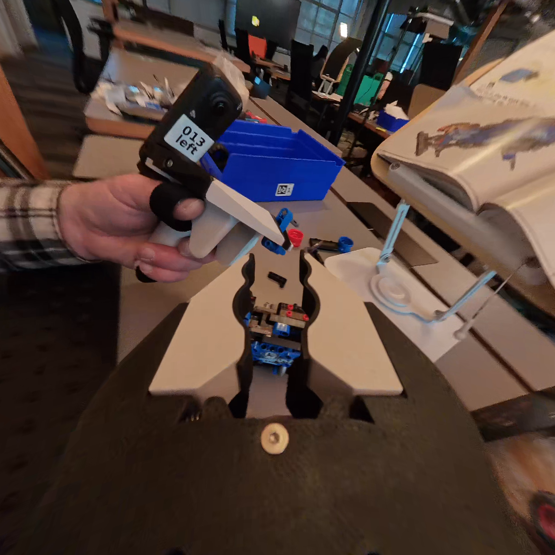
the point at (71, 536) z distance from camera: 0.04 m
measured depth of the point at (217, 241): 0.17 m
measured depth of the point at (230, 350): 0.07 m
depth at the point at (332, 287): 0.10 m
